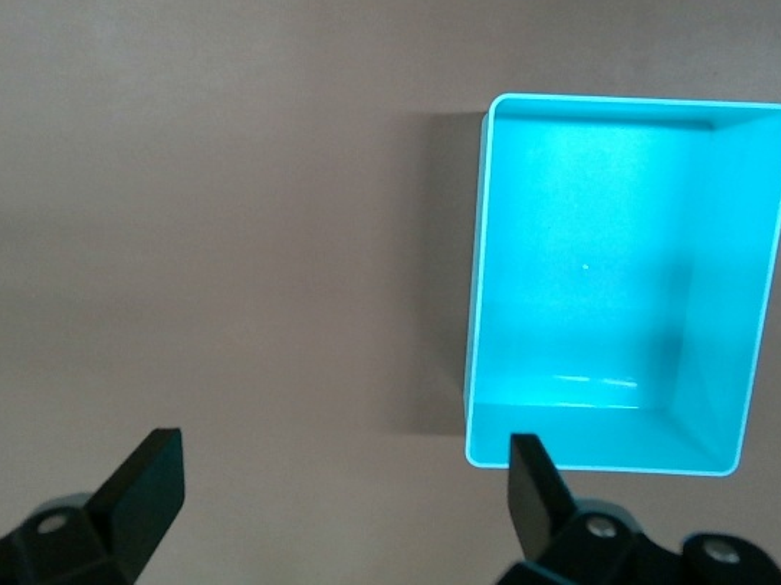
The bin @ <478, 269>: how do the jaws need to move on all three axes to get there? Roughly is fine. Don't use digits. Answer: Four inches to the right, zero inches up, twelve inches forward
